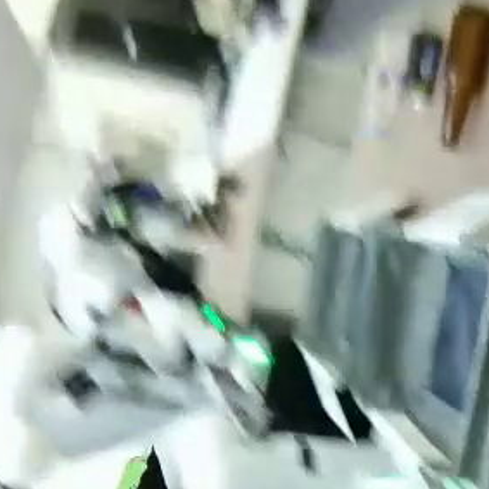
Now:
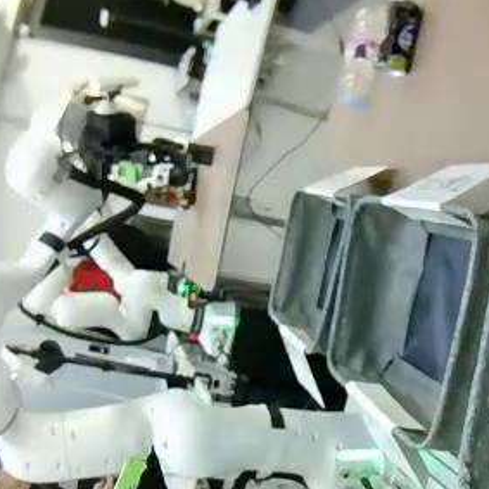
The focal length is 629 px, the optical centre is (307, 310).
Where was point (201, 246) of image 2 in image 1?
[232, 278]
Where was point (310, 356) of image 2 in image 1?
[338, 389]
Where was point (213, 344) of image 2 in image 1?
[247, 380]
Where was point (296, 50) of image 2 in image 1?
[321, 79]
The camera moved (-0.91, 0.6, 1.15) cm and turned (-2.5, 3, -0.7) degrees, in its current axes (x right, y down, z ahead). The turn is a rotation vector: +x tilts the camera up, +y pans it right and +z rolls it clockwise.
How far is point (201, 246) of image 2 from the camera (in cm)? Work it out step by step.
Same point in image 1: (232, 278)
Lens distortion: small
With the camera's turn undone = (232, 278) rotated by (2.5, -3, 0.7) degrees = (199, 249)
Shift in y = 249 − 246 = 3 px, too small to triangulate
Depth ≈ 236.0 cm
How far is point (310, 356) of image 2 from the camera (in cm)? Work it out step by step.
Same point in image 1: (338, 389)
Lens distortion: small
With the camera's turn undone = (338, 389) rotated by (2.5, -3, 0.7) degrees = (304, 361)
Shift in x = 304 − 310 = -6 px, too small to triangulate
Depth ≈ 88.2 cm
